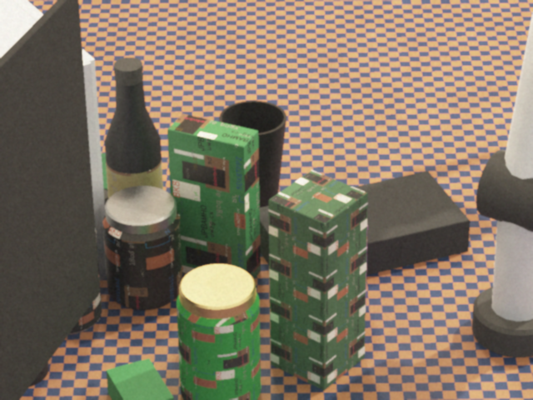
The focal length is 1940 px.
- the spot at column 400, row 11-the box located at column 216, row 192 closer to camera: box located at column 216, row 192
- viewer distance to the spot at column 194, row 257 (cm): 209
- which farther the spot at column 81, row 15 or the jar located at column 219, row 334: spot at column 81, row 15
